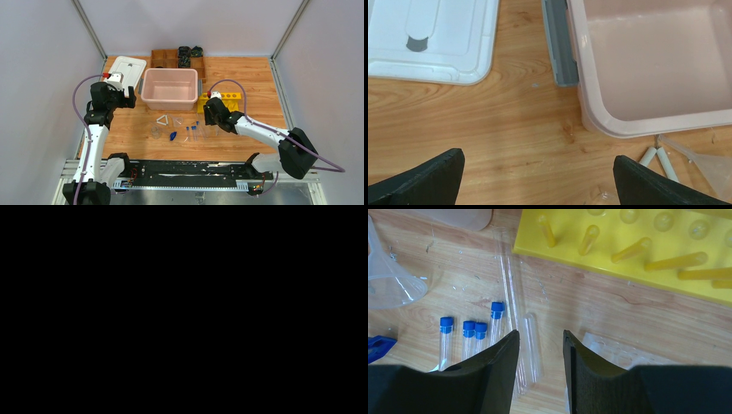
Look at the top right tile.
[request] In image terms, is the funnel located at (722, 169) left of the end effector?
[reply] No
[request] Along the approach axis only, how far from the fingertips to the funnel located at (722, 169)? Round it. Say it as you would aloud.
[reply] Ten centimetres
